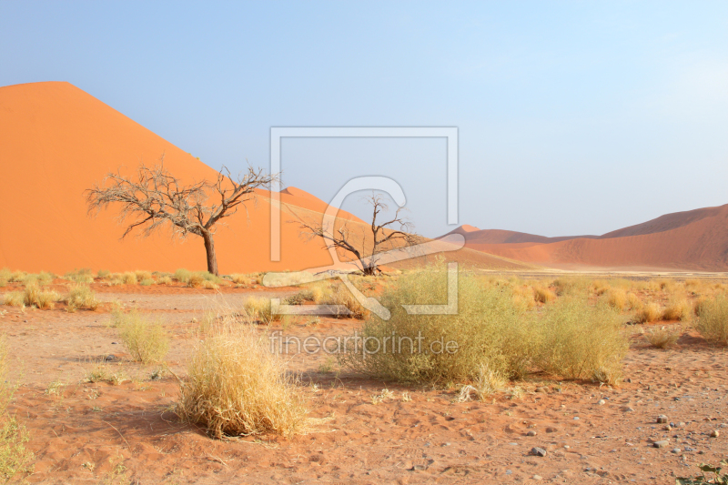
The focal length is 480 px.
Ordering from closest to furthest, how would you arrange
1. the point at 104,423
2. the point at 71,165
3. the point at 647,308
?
the point at 104,423 → the point at 647,308 → the point at 71,165

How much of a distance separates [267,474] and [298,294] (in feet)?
40.0

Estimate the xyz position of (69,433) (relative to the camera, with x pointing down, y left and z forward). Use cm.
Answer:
(164, 252, 409)

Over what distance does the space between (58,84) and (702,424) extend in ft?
196

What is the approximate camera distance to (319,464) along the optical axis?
377 cm

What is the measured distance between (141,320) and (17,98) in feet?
147

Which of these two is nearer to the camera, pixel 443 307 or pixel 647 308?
pixel 443 307

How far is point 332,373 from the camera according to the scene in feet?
23.0

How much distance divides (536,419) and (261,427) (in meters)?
2.77

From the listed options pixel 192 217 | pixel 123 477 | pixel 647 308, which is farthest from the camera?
pixel 192 217

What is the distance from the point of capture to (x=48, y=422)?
14.2 feet

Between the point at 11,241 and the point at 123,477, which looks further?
the point at 11,241

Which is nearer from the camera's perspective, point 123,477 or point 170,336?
point 123,477

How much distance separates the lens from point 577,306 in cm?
676

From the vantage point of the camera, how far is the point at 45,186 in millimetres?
33781

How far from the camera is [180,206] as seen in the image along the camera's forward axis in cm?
2225

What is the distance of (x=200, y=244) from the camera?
3909cm

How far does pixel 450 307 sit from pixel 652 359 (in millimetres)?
4380

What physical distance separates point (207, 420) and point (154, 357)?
3618mm

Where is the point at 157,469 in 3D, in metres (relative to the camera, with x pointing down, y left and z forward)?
(1.69, 1.53, 3.56)

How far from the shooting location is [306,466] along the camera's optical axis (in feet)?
12.2

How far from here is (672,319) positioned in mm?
12812

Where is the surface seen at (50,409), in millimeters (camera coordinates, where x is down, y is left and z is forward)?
(1631, 3070, 4680)
